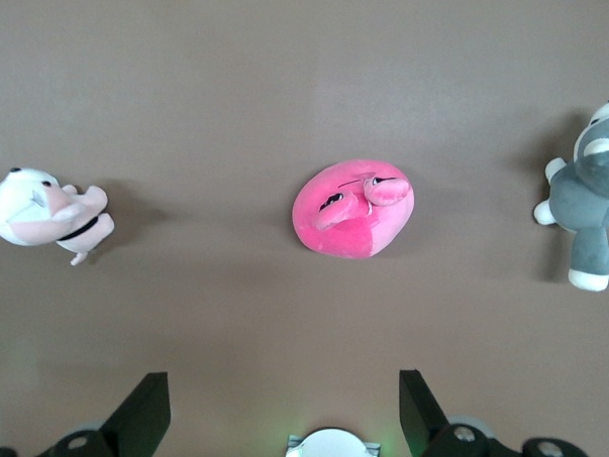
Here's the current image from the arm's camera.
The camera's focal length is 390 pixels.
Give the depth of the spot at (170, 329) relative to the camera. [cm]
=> 75.4
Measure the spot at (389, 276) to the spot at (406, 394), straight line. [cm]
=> 57.2
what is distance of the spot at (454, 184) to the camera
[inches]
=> 26.2
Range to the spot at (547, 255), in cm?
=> 67.6
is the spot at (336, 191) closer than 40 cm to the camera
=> No
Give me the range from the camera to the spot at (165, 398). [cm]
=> 14.4
